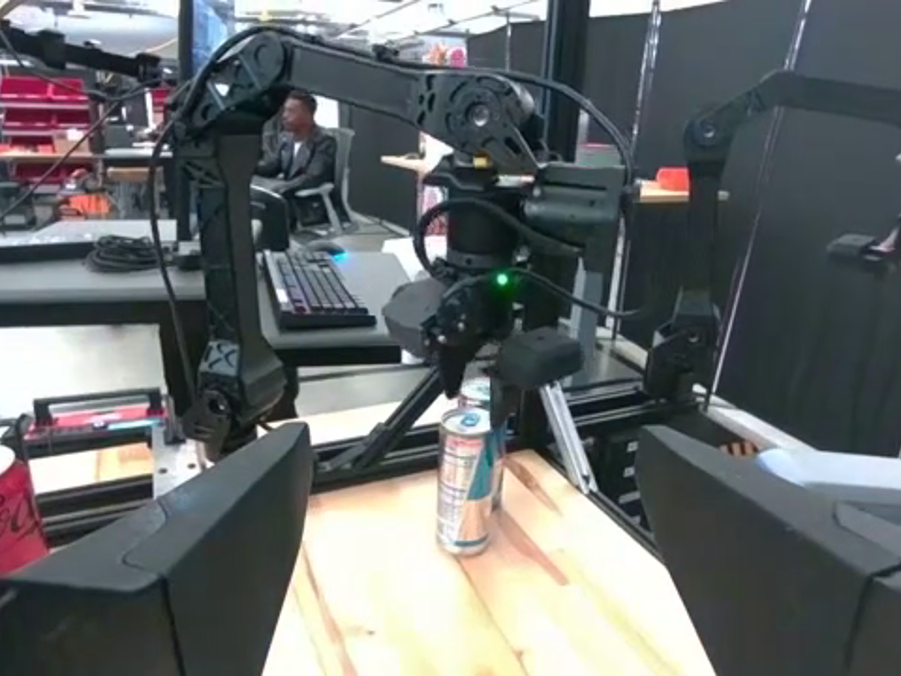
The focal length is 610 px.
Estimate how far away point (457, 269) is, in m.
0.482
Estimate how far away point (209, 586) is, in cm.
6.6
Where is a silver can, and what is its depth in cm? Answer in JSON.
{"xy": [472, 459], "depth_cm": 54.8}
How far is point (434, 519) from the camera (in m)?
0.637
